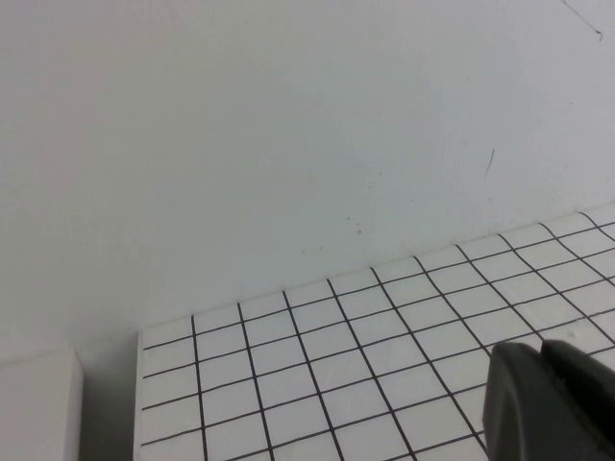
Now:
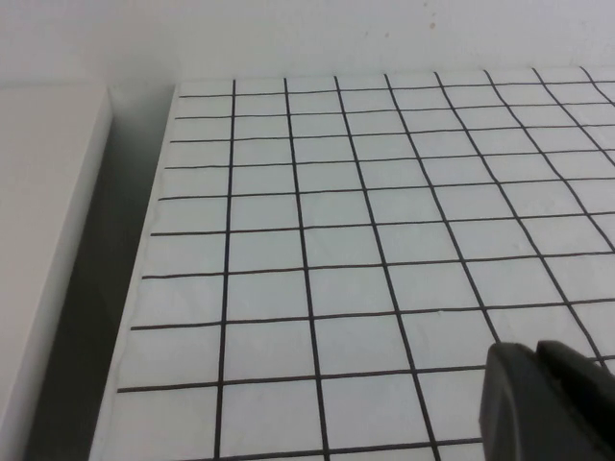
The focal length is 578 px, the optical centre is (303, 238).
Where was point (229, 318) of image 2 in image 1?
out of view
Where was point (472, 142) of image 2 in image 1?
[418, 342]
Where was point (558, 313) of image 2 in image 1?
out of view
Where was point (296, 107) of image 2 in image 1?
[253, 335]
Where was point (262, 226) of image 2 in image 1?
out of view
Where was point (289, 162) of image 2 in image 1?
[256, 405]
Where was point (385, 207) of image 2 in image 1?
[353, 441]
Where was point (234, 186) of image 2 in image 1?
[209, 447]
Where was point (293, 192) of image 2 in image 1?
[265, 441]
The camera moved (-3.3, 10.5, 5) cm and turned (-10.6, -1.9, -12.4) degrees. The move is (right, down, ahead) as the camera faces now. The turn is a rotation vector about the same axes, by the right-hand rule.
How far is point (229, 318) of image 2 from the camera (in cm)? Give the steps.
In image 1: out of view, so can't triangulate
Estimated depth ~ 35.7 cm
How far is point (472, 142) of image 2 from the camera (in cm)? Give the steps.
In image 1: (418, 342)
Lens distortion: small
Corrected for the turn = (418, 342) rotated by (10.6, 1.9, 12.4) degrees = (422, 259)
Shift in y = 259 - 142 = 117 px
Pixels from centre = 259 - 238 = 21 px
Depth = (focal length * move down - pixels from centre * move ahead) / shift = (578 * 10.5 - 21 * 5) / 117 = (6069 - 105) / 117 = 5964 / 117 = 51.0 cm
